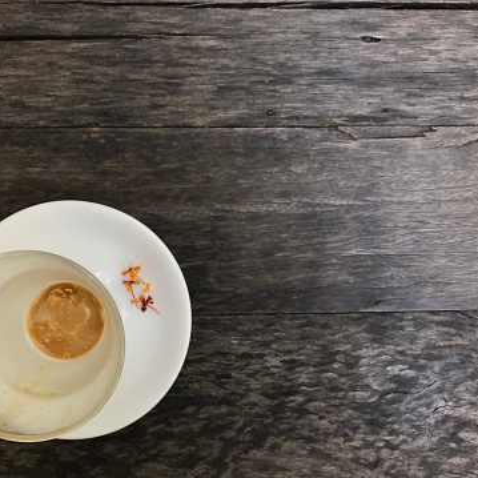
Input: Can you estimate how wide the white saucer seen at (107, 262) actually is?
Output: 12.1 centimetres.
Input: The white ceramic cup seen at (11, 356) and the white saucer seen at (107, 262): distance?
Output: 7.5 centimetres.
